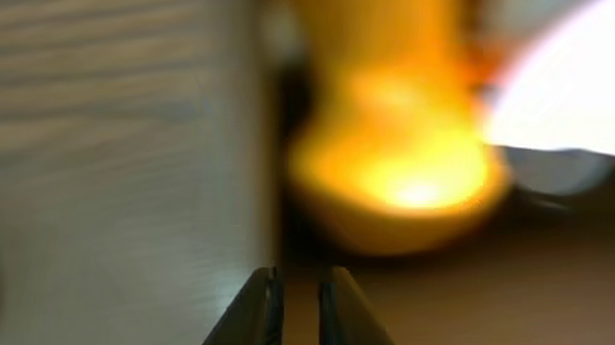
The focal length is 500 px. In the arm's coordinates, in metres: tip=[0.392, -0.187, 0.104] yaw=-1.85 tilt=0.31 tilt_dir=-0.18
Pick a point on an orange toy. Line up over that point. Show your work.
Orange toy: pixel (395, 169)
Going straight down, the gripper lands at: (297, 163)
Error right in the picture ≈ 0.029 m
Error up in the picture ≈ 0.012 m
Picture right, in the arm's axes = (cos(yaw), sin(yaw)) = (cos(-1.85), sin(-1.85)) = (-0.276, -0.961)
Picture up, in the arm's axes = (-sin(yaw), cos(yaw)) = (0.961, -0.276)
Move = error right × picture right + error up × picture up = 0.029 × (-0.276, -0.961) + 0.012 × (0.961, -0.276) = (0.004, -0.031) m
Goal = tip + move = (0.392, -0.187) + (0.004, -0.031) = (0.396, -0.218) m
Distance to move = √(0.004² + (-0.031)²) = 0.031 m
Lined up before moving (within 0.02 m)? 0.031 ≥ 0.02, so no
